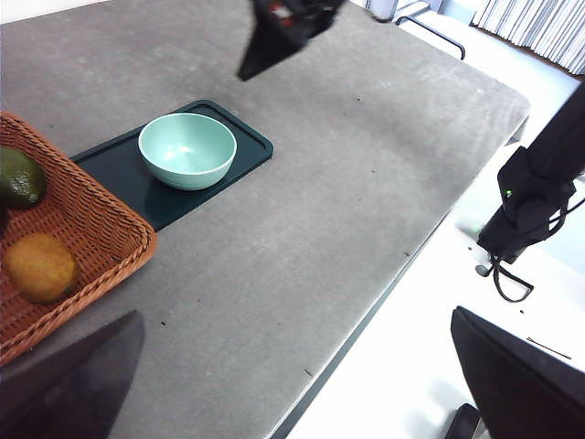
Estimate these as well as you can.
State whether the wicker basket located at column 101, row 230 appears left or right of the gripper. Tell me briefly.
The wicker basket is positioned to the gripper's left.

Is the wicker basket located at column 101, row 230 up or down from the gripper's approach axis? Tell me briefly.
The gripper should go down.

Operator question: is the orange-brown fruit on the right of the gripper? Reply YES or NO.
NO

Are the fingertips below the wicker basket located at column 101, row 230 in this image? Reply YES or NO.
YES.

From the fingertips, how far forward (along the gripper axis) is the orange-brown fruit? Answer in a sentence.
Along the gripper's pointing direction, the orange-brown fruit lies ahead of the fingertips by 246 millimeters.

